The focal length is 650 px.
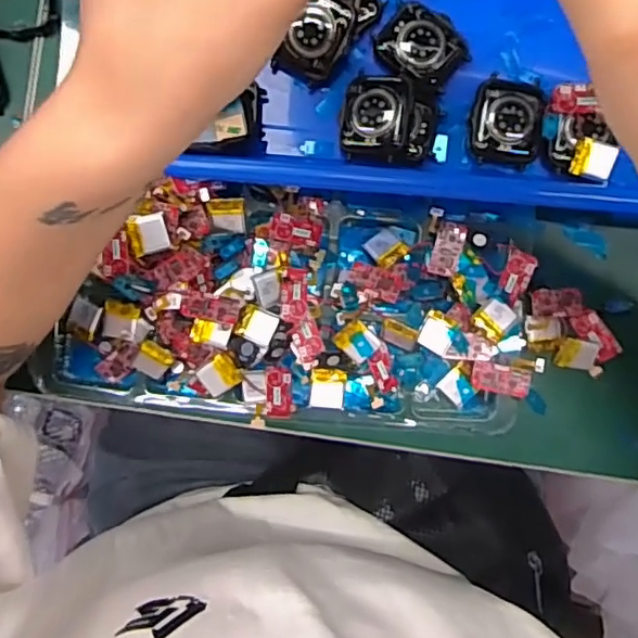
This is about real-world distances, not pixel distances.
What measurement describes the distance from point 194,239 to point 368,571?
0.201 m

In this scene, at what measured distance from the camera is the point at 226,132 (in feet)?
1.090

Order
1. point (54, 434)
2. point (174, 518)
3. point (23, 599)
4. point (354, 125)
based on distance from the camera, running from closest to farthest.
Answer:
point (23, 599)
point (354, 125)
point (174, 518)
point (54, 434)

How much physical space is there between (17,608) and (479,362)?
24.1cm

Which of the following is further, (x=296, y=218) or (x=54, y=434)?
(x=54, y=434)

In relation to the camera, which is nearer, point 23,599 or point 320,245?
point 23,599

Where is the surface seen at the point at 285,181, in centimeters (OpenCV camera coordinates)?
(-1.7, -7.2, 34.2)

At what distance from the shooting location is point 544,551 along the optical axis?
1.578ft

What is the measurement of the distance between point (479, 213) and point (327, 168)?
3.37 inches

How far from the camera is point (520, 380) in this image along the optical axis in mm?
344

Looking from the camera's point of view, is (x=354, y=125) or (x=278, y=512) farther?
(x=278, y=512)

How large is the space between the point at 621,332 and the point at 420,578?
172 millimetres

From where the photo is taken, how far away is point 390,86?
1.080 ft

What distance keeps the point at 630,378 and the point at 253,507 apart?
0.264m

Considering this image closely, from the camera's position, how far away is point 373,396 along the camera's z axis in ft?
1.164

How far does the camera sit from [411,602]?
0.320 metres

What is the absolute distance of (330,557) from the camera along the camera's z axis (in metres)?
0.364

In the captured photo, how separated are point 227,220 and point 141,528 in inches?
7.34

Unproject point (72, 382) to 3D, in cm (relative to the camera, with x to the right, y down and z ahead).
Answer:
(-13.9, 3.6, 36.5)

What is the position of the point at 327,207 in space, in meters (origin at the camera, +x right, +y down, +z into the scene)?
(0.004, -0.060, 0.353)

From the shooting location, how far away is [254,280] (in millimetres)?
344

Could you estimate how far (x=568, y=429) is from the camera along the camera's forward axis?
361mm

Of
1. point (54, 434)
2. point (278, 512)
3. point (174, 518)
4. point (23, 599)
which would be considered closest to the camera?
point (23, 599)
